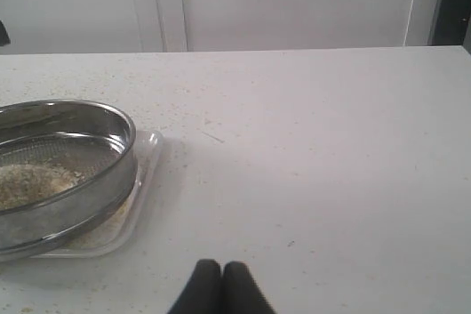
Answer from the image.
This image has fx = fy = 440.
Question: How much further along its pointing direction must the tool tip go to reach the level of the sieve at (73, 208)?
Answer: approximately 0.212m

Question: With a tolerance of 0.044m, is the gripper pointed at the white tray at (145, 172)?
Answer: no

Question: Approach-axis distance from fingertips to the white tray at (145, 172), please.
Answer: approximately 0.312m

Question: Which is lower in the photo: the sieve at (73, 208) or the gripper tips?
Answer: the gripper tips

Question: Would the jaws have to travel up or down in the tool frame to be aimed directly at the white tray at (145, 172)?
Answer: down

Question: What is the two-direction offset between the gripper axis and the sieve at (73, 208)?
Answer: left by 0.113m; down by 0.071m

